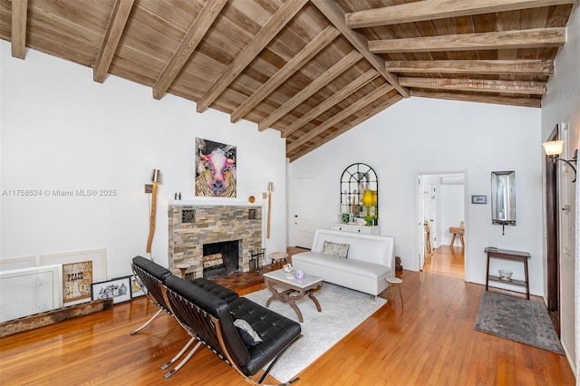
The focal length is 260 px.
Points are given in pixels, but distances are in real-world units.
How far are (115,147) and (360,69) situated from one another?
4.25 metres

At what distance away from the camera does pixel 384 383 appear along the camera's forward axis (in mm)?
2275

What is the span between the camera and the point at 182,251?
4.66 meters

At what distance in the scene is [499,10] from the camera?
8.15 ft

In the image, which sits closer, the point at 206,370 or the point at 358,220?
the point at 206,370

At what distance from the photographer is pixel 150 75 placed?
161 inches

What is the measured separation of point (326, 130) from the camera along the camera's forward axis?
6.91m

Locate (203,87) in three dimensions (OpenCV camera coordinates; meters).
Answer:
(-1.53, -1.86, 4.57)

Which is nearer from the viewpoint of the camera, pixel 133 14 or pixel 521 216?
pixel 133 14

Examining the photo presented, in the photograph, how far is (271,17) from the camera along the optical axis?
10.7 feet

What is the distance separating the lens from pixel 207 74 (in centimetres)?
423

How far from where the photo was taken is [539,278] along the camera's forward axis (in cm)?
434

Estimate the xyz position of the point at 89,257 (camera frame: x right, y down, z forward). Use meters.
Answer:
(-2.91, 0.94, 3.76)

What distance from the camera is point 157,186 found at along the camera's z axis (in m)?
4.44

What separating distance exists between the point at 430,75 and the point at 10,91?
6.18m

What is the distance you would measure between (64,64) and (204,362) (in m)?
4.22

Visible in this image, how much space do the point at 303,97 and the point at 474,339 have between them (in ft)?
14.5

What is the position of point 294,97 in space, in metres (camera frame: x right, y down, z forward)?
(0.08, -1.87, 5.07)

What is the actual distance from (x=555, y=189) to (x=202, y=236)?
18.3 feet

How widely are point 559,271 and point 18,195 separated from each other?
6591mm

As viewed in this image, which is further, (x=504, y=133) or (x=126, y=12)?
(x=504, y=133)

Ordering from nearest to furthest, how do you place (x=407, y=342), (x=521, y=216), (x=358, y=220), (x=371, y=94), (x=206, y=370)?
(x=206, y=370)
(x=407, y=342)
(x=521, y=216)
(x=371, y=94)
(x=358, y=220)

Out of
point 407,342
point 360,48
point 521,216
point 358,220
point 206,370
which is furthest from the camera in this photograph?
point 358,220
